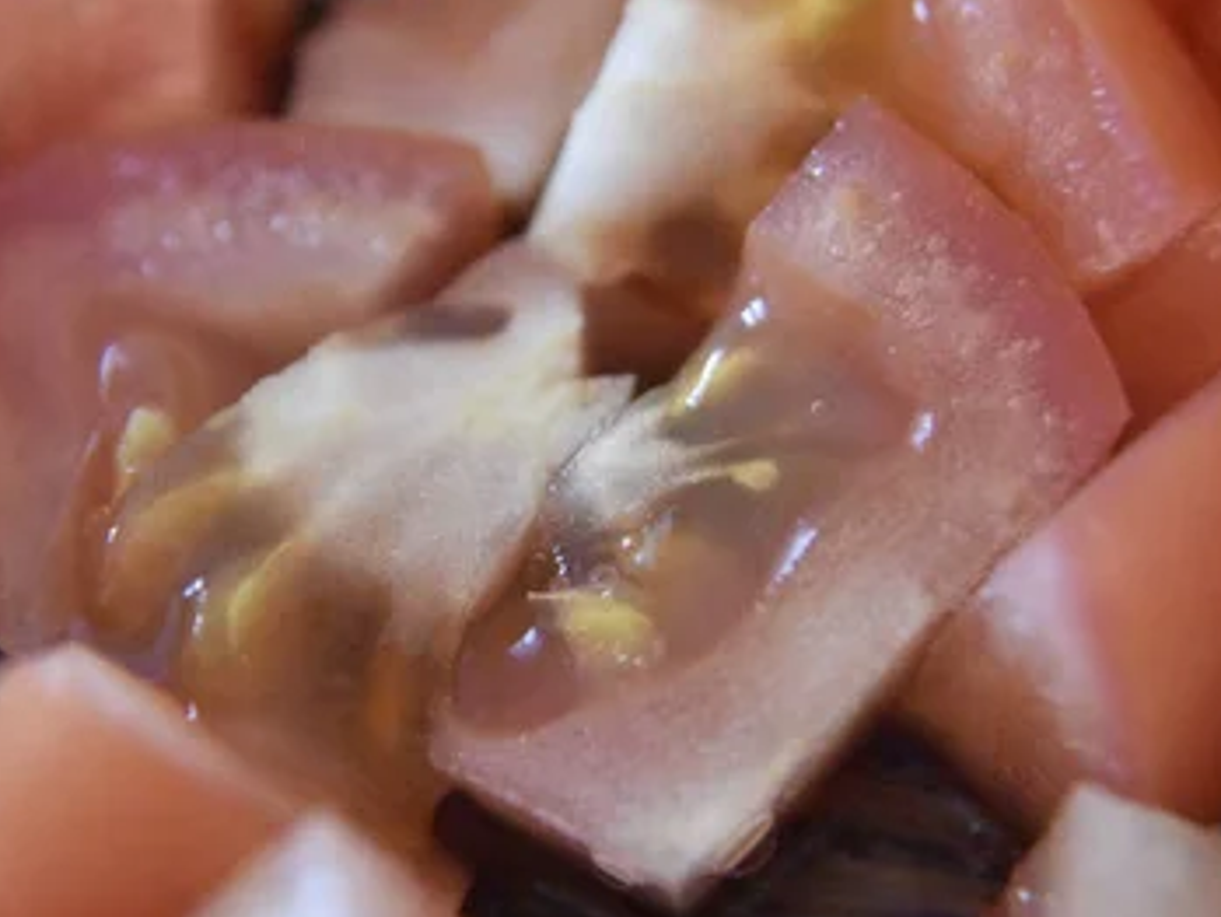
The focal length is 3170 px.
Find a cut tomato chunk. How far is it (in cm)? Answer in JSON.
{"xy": [781, 516], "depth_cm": 9.6}
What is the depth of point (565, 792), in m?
0.093
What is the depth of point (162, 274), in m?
0.103
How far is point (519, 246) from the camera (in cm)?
10.5
